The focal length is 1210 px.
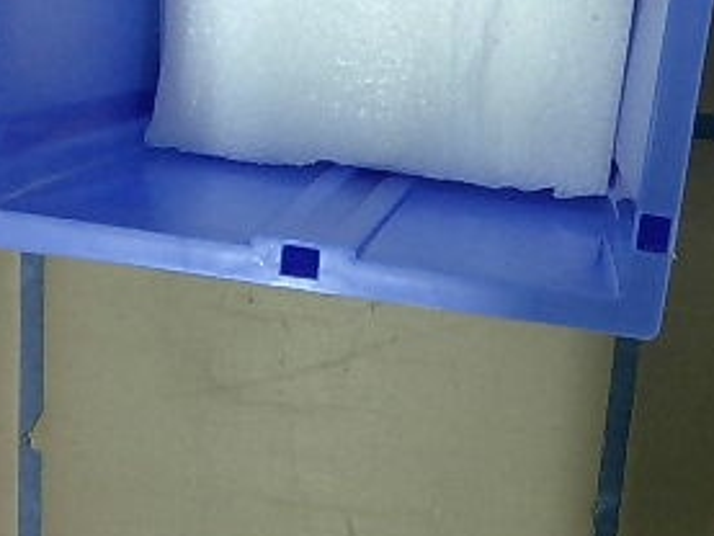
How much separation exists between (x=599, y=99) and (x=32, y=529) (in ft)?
1.01

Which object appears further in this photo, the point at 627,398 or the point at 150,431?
the point at 150,431

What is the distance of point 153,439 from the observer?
1.718 ft

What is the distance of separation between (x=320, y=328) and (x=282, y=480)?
0.231 ft

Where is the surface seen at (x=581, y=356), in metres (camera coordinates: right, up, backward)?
(0.091, -0.036, -0.483)

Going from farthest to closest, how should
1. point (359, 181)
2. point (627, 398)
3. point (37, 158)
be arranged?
point (627, 398)
point (359, 181)
point (37, 158)

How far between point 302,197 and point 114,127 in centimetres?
7.3

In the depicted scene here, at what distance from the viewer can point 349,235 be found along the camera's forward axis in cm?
36.2

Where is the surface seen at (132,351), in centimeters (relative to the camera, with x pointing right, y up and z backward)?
(-9.2, -3.5, -51.5)

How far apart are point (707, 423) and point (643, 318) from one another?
17.3 centimetres

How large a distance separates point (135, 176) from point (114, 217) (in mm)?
61

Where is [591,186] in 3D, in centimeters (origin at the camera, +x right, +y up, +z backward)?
(8.5, 3.0, -43.2)

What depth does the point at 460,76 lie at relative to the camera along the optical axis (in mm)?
433

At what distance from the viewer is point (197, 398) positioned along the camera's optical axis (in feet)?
1.69

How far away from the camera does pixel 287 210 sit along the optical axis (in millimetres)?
398

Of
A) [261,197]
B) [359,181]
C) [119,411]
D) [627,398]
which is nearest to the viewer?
[261,197]

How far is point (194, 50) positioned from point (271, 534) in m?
0.21

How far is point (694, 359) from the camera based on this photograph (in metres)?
0.47

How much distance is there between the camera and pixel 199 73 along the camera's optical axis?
0.45 meters

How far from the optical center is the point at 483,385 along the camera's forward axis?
19.40 inches

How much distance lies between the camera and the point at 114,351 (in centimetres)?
51.7

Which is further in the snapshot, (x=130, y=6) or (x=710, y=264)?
(x=710, y=264)

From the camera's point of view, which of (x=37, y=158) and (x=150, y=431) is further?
(x=150, y=431)
